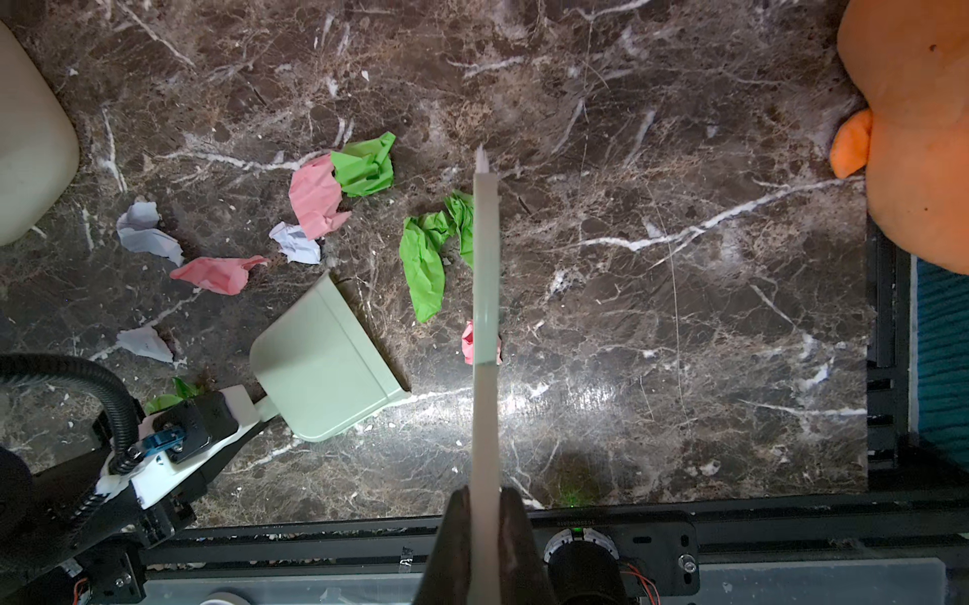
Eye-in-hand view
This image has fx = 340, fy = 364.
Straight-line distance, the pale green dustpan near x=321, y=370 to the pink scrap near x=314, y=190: 6 inches.
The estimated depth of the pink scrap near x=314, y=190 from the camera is 11 inches.
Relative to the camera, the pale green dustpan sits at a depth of 13 inches.
